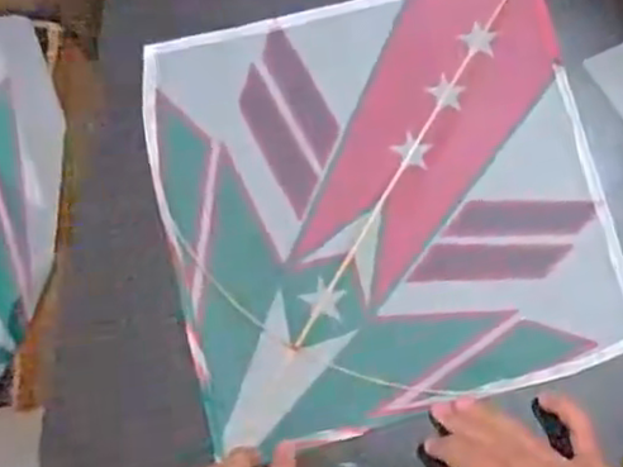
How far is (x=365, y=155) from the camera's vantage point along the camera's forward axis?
0.635 metres

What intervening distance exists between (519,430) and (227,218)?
0.259m

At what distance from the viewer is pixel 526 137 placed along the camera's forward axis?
24.62 inches

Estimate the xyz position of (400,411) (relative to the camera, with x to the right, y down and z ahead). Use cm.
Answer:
(6.5, 12.6, 59.6)

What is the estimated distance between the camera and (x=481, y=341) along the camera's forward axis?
596mm

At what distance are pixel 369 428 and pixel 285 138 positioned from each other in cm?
22.2

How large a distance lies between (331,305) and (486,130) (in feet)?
0.588

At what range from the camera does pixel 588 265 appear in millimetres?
607

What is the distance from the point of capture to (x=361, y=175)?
2.073 feet

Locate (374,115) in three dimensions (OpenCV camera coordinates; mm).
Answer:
(49, -92, 641)

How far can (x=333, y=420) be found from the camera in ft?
1.958

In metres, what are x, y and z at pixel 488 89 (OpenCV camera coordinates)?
(0.139, -0.113, 0.633)

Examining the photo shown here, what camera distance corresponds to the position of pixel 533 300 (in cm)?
61.0

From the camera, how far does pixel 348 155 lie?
63.7cm

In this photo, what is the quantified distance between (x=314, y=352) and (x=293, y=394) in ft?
0.105

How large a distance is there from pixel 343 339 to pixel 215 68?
22.9 centimetres

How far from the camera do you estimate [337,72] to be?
2.101 ft

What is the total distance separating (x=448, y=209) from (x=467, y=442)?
171mm
